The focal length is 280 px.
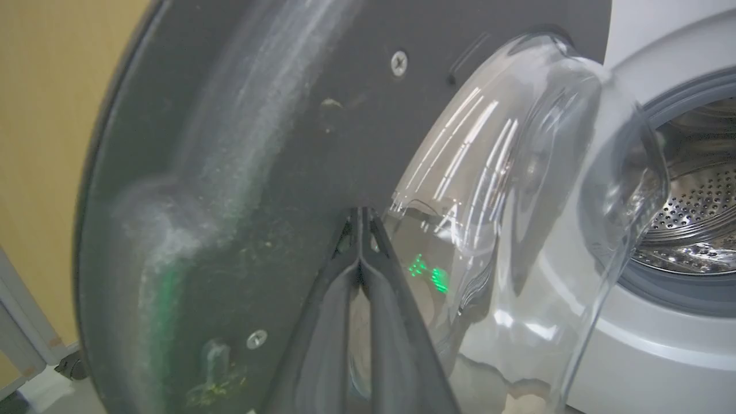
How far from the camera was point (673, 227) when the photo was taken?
38.2 cm

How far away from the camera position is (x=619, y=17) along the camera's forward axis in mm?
312

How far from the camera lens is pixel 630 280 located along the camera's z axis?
0.416 meters

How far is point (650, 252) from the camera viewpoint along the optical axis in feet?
1.328

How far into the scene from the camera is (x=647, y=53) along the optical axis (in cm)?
31.5

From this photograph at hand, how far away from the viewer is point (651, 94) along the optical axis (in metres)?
0.331

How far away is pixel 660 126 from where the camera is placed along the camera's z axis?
335 mm
